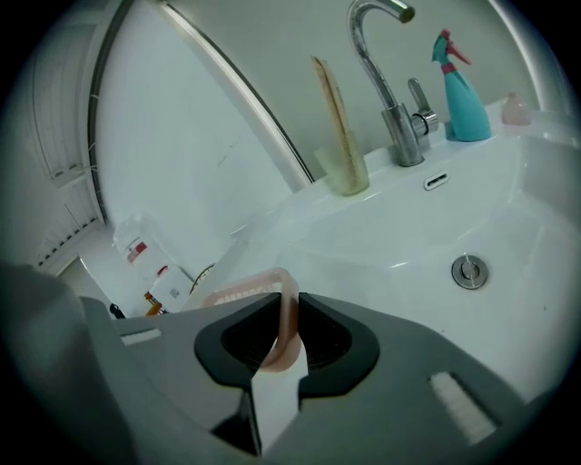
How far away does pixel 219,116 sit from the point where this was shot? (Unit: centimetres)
Roughly 27.5 centimetres.

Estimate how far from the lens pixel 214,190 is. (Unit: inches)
Roughly 16.0 inches from the viewpoint.

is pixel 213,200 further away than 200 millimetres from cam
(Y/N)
Y

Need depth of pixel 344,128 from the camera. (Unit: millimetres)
171 millimetres from the camera.

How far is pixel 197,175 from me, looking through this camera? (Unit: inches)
Roughly 15.5 inches.

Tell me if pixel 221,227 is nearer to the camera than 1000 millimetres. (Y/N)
Y

